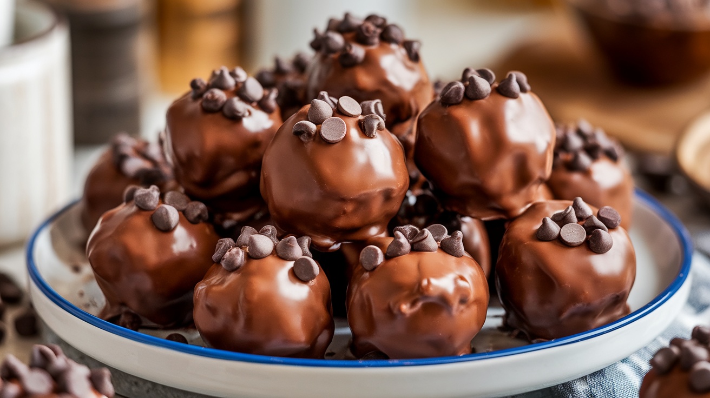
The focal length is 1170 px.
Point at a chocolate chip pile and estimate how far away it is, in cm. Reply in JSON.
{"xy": [265, 250], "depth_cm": 30.5}
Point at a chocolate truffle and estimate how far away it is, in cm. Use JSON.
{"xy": [223, 140], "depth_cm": 33.0}
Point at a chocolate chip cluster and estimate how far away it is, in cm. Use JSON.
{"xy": [361, 38], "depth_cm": 34.4}
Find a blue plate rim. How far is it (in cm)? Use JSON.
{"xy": [408, 362], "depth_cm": 29.1}
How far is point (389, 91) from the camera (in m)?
0.340
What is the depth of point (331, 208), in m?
0.311
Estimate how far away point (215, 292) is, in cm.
30.3
